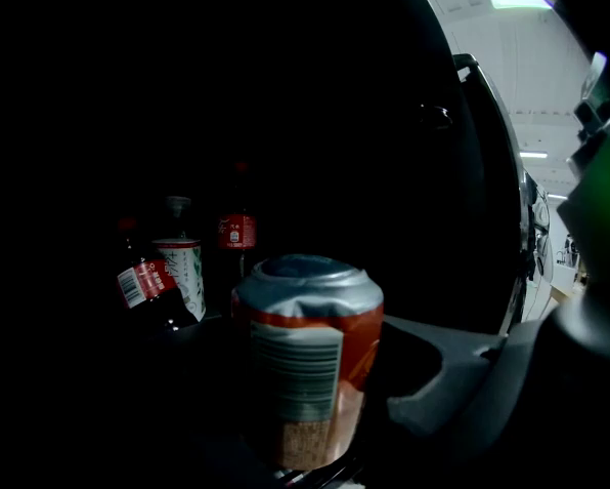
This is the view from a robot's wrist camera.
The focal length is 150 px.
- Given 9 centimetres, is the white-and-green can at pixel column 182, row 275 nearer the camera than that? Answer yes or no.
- No
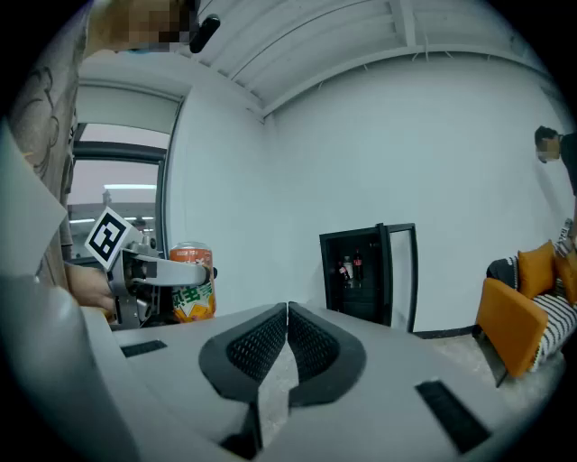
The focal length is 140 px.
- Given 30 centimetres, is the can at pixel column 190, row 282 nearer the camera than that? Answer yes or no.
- Yes
